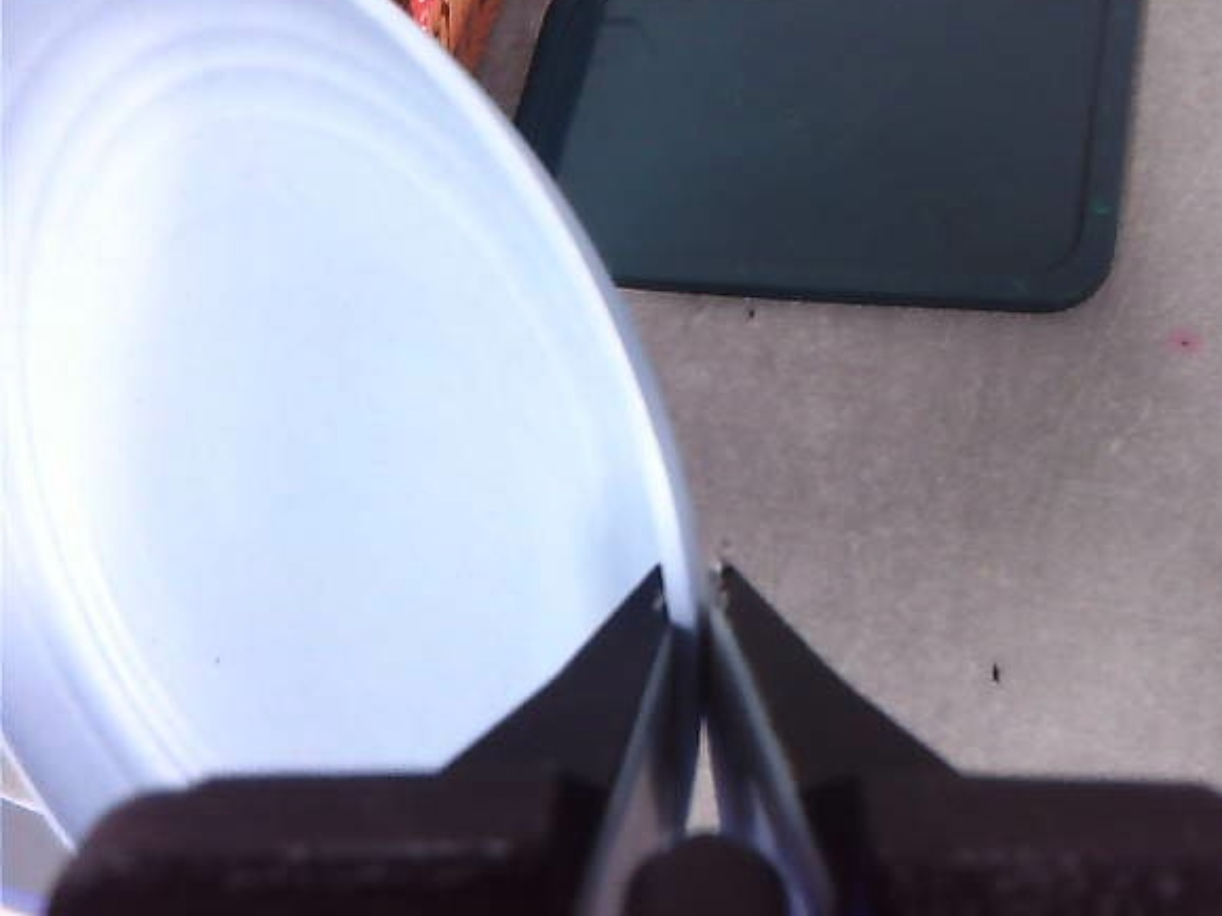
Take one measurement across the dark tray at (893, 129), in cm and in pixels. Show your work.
Real span ~ 26.9 cm
Edges: (522, 101), (1125, 128)
Span in the image = sqrt((1125 - 522)**2 + (128 - 101)**2) = 604 px
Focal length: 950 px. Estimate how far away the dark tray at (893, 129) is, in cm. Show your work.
Depth = focal length * real span / span in the image = 950 * 26.9 / 604 = 42.3 cm
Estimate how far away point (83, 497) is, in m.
0.201
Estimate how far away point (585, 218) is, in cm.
43.0
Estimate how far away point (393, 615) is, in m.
0.176
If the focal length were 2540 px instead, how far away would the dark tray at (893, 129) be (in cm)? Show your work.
Depth = focal length * real span / span in the image = 2540 * 26.9 / 604 = 113.1 cm
